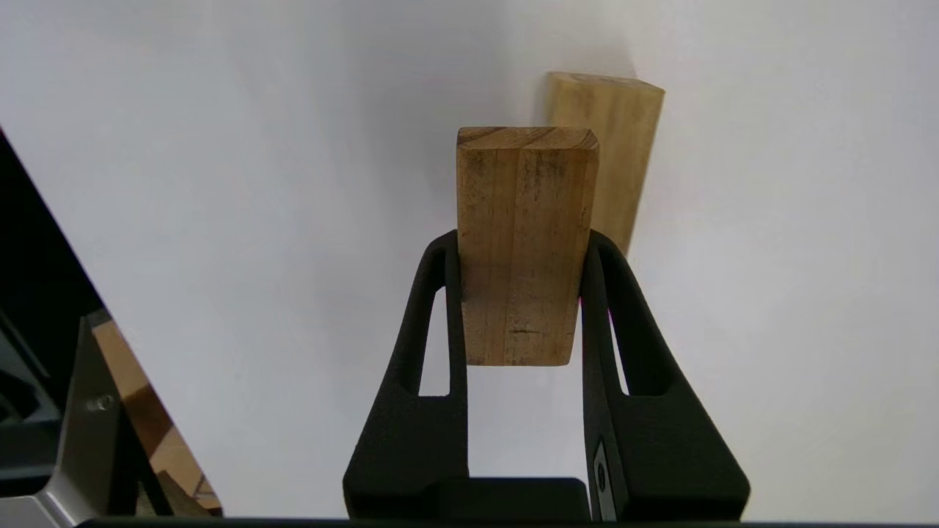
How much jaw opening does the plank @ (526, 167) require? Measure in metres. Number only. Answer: 0.034
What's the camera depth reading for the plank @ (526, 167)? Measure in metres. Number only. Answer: 0.115
